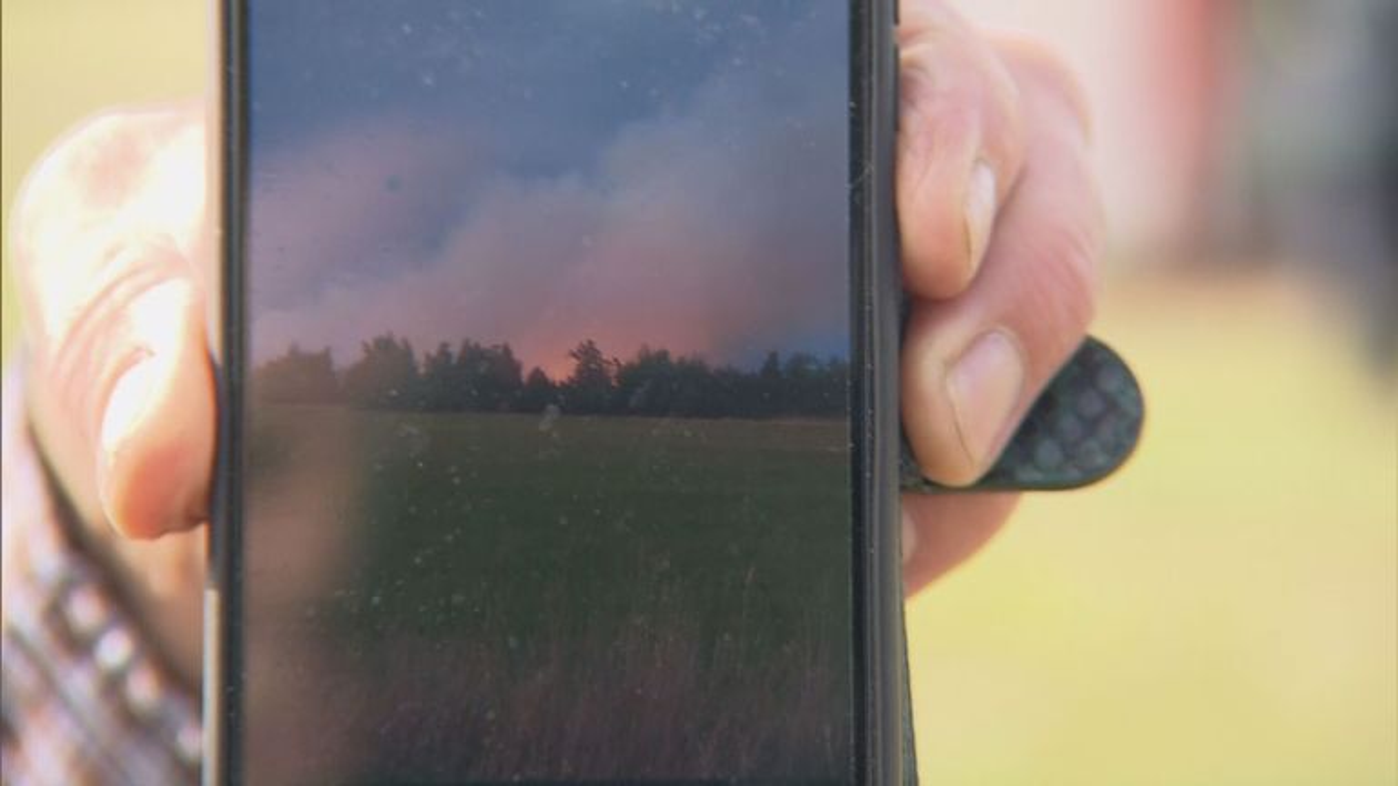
measured distance the point at <73, 586> to the textured phone grip at <1063, 430> - 11.9 centimeters
measured distance the point at <814, 357> to the point at <548, 255> - 2.6 centimeters
farther object (the point at <73, 586> | the point at <863, 510>) - the point at <73, 586>
depth to the textured phone grip - 32.7 centimeters
camera range to the point at <814, 357> - 29.2 centimeters
viewer distance to the point at <548, 255> - 29.0 centimeters
